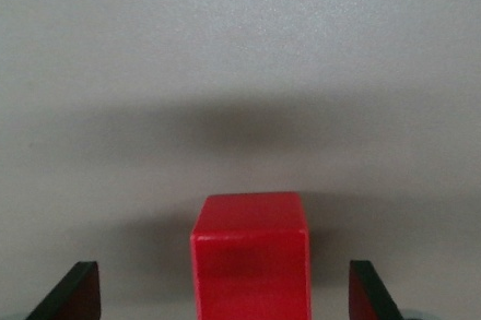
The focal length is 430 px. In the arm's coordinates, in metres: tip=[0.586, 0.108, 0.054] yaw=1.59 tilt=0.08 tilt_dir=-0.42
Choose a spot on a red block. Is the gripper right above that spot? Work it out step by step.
Red block: at (253, 263)
Where the gripper would land: (228, 250)
Error right in the image ~ 0.011 m
Error up in the image ~ -0.006 m
Image right, in the arm's axes = (cos(yaw), sin(yaw)) = (cos(1.59), sin(1.59)) = (-0.019, 1.000)
Image up, in the arm's axes = (-sin(yaw), cos(yaw)) = (-1.000, -0.019)
Move = error right * image right + error up * image up = 0.011 * (-0.019, 1.000) + (-0.006) * (-1.000, -0.019) = (0.006, 0.011) m
New position = tip + move = (0.586, 0.108) + (0.006, 0.011) = (0.592, 0.119) m
Distance to move = sqrt(0.006**2 + 0.011**2) = 0.013 m
Lined up (within 0.02 m)? 0.013 < 0.02, so yes
